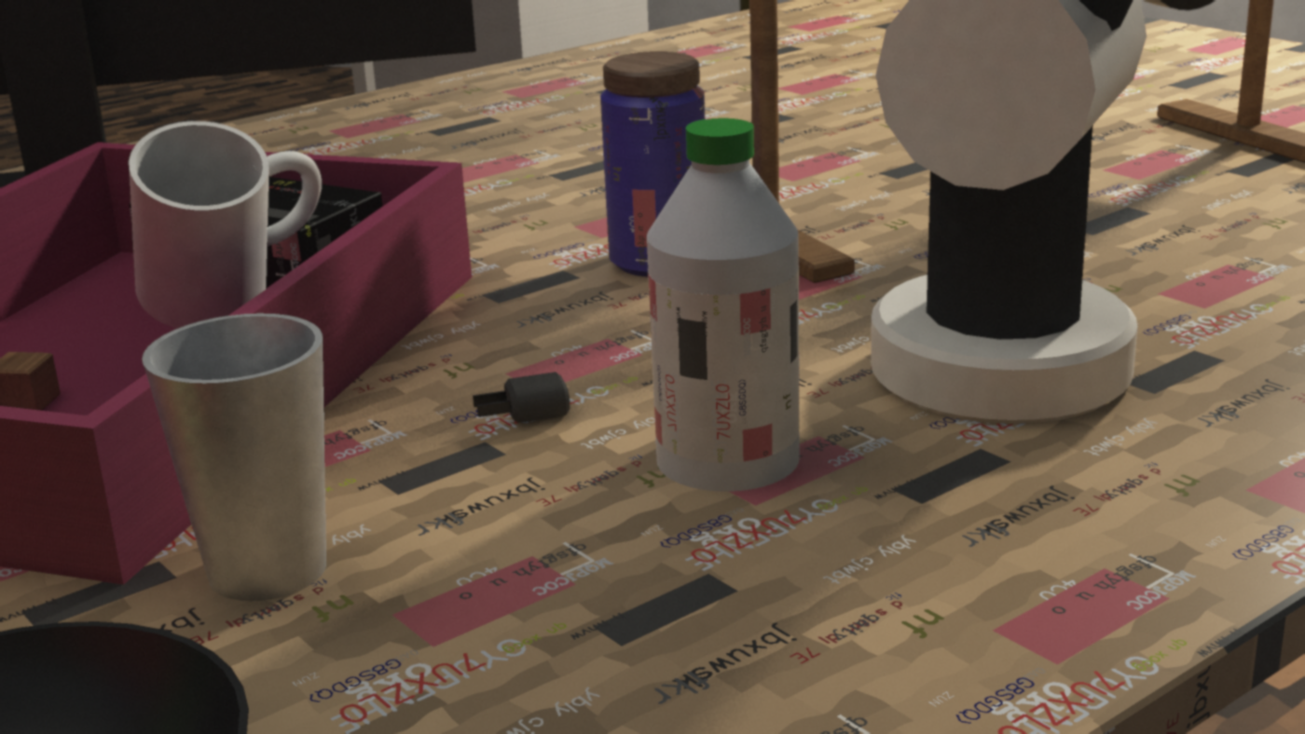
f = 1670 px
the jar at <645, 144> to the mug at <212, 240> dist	275 millimetres
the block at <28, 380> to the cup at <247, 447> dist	261 millimetres
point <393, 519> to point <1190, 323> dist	463 millimetres
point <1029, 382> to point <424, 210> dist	369 millimetres
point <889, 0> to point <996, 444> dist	1052 millimetres
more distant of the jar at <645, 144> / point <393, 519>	the jar at <645, 144>
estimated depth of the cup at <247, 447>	666 millimetres
